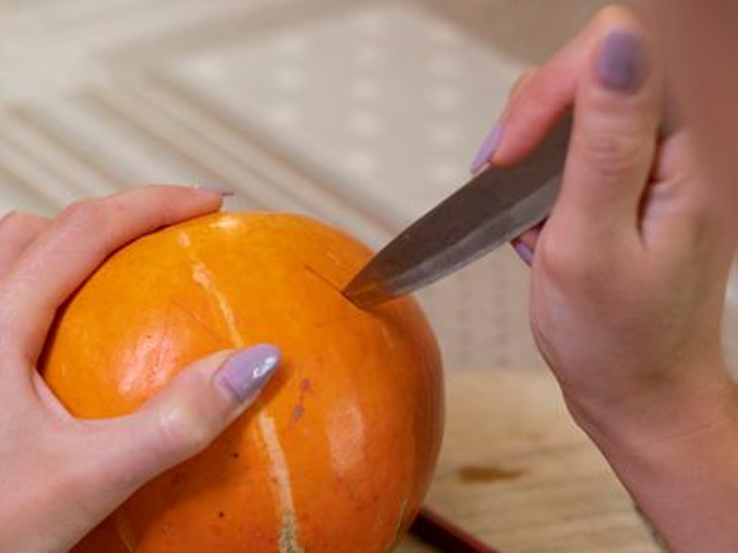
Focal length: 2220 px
distance from the knife near 468,222 to point 418,248 is roughly 0.031 metres
From where the picture was taken, the knife is about 0.680 metres away.
The camera is separated from point 418,248 by 0.707 metres.
Between point 695,13 and point 431,237, the lens is nearest to point 695,13.
The estimated depth of point 39,415 from the camera is 0.701 metres.
In the real scene, point 431,237 and point 695,13 are separated by 0.240 metres, point to point.
